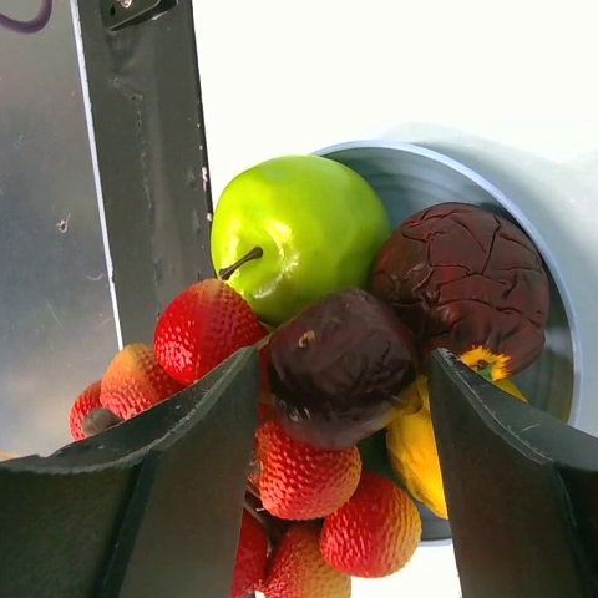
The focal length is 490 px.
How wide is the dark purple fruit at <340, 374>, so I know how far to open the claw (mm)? ~49 millimeters
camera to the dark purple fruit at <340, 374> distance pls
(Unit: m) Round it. ~0.15 meters
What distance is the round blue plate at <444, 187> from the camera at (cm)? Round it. ~21 centimeters
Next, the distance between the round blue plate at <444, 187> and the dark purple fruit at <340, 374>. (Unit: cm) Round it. ~11 centimeters
